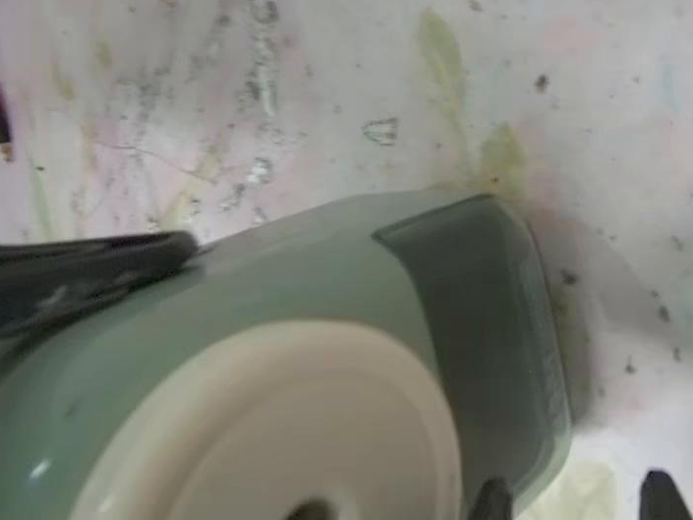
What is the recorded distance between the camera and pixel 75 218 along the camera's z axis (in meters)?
0.431

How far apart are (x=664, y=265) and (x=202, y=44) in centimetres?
19.2

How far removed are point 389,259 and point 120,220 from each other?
0.276 meters

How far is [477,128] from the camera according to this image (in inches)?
5.64

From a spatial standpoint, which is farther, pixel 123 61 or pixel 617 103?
pixel 123 61

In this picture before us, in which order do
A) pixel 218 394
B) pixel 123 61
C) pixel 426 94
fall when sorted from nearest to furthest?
pixel 218 394 → pixel 426 94 → pixel 123 61

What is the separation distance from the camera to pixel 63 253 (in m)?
0.123

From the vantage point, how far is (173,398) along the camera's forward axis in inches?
3.67

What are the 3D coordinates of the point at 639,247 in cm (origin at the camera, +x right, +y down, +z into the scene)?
(5.3, -0.1, 11.4)

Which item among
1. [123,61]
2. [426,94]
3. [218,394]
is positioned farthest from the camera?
[123,61]

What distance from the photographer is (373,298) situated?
0.355 ft

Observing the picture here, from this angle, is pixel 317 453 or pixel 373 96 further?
pixel 373 96

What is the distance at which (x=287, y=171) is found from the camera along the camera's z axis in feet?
0.725

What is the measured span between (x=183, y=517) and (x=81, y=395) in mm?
20

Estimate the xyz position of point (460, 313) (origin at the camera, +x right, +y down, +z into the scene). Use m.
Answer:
(0.020, 0.008, 0.115)

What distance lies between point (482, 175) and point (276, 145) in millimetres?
94

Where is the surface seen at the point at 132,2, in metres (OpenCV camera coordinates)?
(-0.083, -0.101, 0.302)

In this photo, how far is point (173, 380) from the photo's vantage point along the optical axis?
0.094 meters

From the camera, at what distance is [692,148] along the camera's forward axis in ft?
0.325

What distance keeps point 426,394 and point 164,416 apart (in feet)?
0.111

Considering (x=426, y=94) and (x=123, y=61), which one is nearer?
(x=426, y=94)

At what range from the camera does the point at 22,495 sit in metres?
0.101
